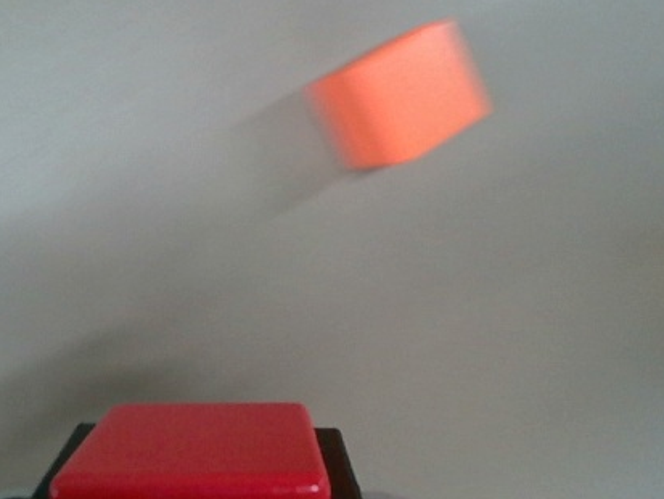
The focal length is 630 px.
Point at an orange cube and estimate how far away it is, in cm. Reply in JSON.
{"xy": [393, 103], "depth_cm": 28.4}
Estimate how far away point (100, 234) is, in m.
0.287
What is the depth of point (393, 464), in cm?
33.8
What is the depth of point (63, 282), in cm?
28.2
